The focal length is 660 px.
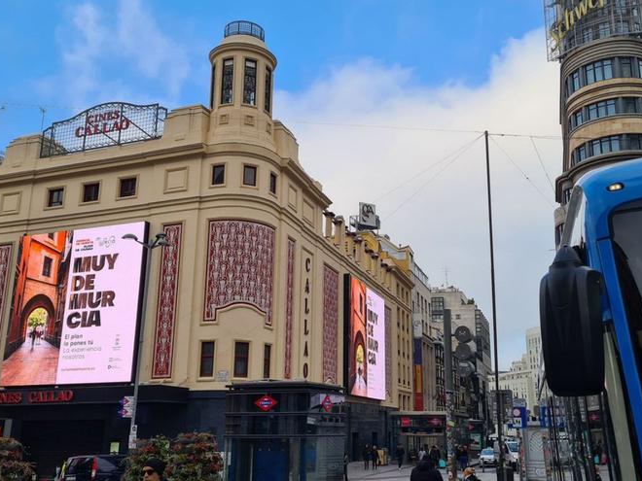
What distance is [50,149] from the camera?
130ft

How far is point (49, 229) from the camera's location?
37.6m

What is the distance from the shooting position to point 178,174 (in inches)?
1385

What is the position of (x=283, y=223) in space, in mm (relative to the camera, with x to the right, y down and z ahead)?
(-2025, -948, 36053)

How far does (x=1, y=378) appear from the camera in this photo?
3594 cm

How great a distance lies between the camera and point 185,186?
1367 inches

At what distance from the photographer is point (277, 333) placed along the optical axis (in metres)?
34.3

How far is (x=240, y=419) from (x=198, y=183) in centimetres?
1815

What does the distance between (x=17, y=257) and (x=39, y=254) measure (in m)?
1.89

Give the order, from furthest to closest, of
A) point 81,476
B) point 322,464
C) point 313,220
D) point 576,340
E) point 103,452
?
1. point 313,220
2. point 103,452
3. point 81,476
4. point 322,464
5. point 576,340

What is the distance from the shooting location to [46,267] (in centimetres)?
3682

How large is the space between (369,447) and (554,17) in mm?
38556

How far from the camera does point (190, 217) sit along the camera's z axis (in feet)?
111

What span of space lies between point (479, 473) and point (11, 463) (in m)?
31.9

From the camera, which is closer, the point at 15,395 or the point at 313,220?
the point at 15,395

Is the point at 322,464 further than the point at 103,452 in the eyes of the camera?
No

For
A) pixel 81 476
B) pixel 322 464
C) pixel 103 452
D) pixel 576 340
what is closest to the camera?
pixel 576 340

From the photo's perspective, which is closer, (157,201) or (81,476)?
(81,476)

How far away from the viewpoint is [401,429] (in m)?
57.6

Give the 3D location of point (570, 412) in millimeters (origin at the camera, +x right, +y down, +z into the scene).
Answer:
(2496, 1723, 6563)

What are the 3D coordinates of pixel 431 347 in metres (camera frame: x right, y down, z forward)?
(12.87, 12.48, 77.00)

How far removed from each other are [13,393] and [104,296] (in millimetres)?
6797

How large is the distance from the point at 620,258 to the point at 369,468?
44.8 m
